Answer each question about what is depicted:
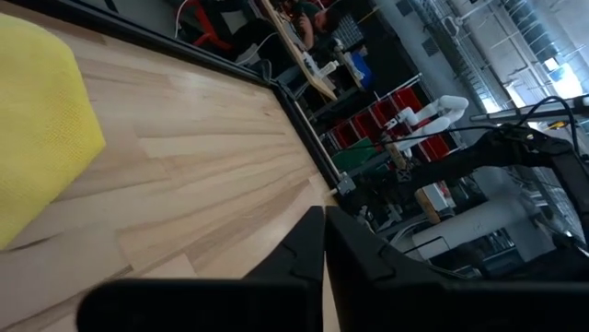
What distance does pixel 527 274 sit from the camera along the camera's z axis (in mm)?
446

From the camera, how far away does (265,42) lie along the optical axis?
2.75m

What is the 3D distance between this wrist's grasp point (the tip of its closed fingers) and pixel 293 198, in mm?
428

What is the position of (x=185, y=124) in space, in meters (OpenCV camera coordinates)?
(-0.139, -0.057, 0.373)

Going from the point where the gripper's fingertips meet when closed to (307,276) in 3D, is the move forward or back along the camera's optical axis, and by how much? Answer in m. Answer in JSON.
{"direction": "back", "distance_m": 0.051}

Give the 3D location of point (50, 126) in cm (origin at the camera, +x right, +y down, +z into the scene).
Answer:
(-14.9, -2.6, 17.8)

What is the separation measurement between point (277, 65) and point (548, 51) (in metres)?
3.00

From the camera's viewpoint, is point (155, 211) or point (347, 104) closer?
point (155, 211)

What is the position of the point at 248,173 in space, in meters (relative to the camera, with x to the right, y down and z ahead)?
(-0.071, 0.007, 0.446)

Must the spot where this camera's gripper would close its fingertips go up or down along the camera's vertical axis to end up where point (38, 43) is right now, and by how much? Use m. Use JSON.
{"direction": "up", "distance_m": 0.099}

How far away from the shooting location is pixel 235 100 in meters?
0.55

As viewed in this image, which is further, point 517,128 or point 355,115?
point 355,115

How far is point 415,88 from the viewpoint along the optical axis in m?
4.47

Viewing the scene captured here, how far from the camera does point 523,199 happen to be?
169.42 inches

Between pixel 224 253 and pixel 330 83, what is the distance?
283.5 cm

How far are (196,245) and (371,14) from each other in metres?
5.01

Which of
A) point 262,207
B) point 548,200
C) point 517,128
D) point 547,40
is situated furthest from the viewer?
point 548,200

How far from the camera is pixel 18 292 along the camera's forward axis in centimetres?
15.5

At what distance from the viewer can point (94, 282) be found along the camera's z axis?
0.19m

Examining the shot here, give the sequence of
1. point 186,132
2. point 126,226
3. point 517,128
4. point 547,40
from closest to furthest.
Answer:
point 126,226
point 186,132
point 517,128
point 547,40

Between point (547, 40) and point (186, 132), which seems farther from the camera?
point (547, 40)

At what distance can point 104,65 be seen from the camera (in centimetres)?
30.4

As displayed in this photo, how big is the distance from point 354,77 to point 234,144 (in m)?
4.28

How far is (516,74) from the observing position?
366.9 cm

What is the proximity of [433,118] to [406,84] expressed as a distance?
2014 millimetres

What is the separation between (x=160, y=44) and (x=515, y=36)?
442.4 centimetres

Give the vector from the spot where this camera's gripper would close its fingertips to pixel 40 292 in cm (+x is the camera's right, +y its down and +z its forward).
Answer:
(-15.1, 4.9, 5.3)
